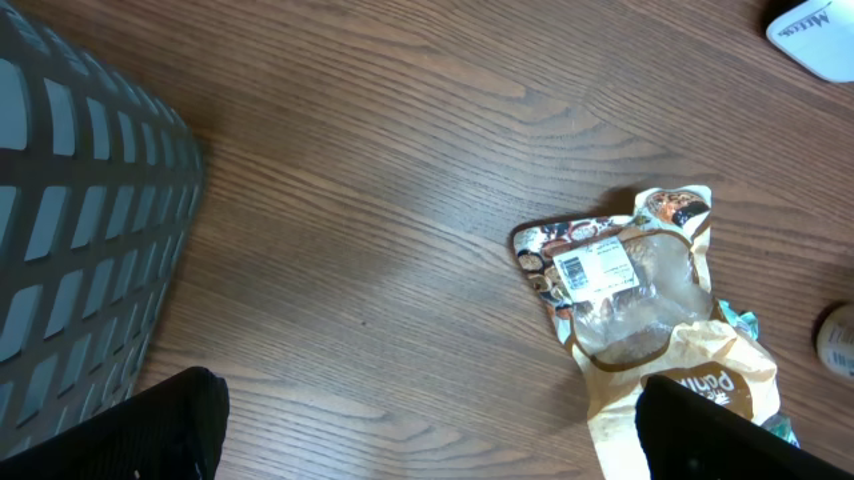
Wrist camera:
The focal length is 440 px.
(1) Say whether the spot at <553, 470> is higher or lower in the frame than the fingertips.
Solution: lower
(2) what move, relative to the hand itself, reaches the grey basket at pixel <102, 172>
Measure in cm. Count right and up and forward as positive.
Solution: (-13.0, 2.2, 9.5)
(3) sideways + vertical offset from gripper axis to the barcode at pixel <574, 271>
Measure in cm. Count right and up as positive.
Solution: (10.8, -8.9)
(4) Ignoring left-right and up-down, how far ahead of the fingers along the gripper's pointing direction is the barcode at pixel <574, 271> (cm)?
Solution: 20.8
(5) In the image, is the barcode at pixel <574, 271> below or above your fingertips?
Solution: above
